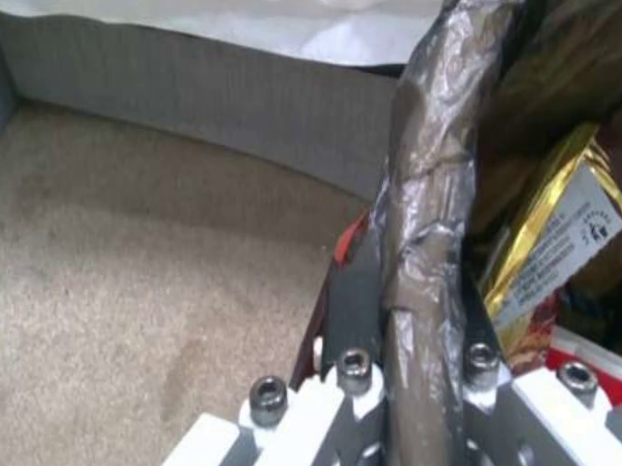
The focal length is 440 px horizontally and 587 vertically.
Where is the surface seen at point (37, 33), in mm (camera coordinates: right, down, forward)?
(-321, -177, 551)

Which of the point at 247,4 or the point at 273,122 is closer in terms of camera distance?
the point at 247,4

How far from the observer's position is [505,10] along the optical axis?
0.11m

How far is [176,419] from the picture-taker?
1.424ft

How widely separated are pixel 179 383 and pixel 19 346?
155 mm

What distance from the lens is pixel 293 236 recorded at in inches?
22.30

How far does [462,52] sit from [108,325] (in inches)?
17.83

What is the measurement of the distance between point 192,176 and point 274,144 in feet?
0.37

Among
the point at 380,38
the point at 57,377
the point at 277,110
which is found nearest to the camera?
the point at 380,38

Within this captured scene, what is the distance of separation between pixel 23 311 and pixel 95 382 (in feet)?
0.34

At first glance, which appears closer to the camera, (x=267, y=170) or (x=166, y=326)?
(x=166, y=326)

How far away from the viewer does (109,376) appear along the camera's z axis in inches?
17.63

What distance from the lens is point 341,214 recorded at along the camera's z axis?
0.60m

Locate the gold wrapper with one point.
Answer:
(558, 233)

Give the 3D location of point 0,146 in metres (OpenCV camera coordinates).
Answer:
(-0.384, -0.081, 0.583)

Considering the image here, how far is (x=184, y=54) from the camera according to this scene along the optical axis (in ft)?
1.79

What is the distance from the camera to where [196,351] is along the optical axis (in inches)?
18.63

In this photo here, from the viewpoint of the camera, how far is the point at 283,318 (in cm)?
50.4
